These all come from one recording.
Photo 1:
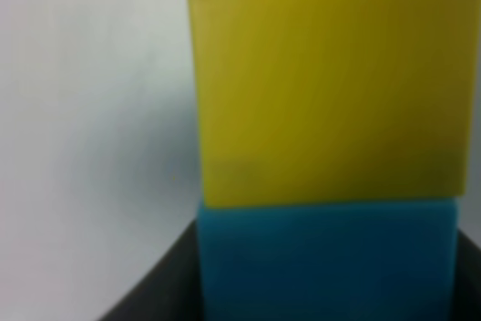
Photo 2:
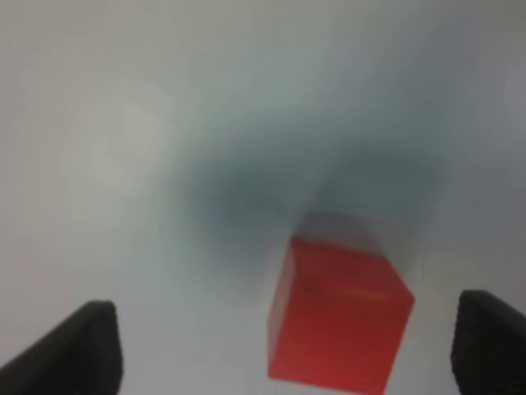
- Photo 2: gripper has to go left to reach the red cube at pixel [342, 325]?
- no
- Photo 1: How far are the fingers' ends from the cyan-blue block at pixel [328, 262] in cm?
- Measured from the fingertips, the cyan-blue block at pixel [328, 262] is 2.2 cm away.
